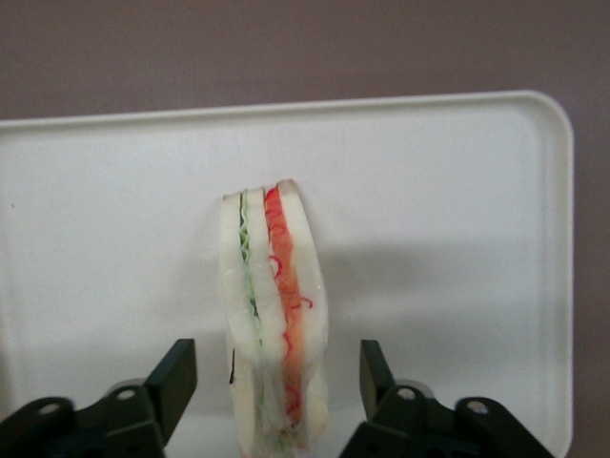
Do you have the sandwich in sight? Yes or no? yes
Is a cream tray in the frame? Yes or no? yes
